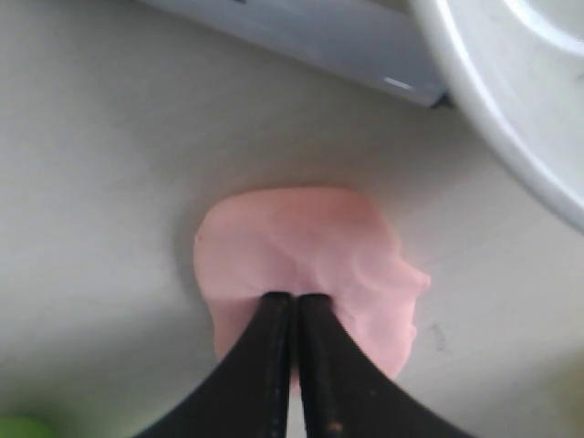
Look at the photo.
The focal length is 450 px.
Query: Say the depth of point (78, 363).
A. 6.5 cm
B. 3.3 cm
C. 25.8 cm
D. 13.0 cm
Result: D. 13.0 cm
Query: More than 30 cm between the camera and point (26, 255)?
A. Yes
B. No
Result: B. No
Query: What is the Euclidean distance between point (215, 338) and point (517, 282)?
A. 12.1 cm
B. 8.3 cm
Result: B. 8.3 cm
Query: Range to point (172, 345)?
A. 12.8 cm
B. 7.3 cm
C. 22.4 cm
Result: A. 12.8 cm
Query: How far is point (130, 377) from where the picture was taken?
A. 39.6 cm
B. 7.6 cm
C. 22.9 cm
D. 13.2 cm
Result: D. 13.2 cm
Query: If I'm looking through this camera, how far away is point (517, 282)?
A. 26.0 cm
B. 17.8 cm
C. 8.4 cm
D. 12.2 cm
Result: D. 12.2 cm
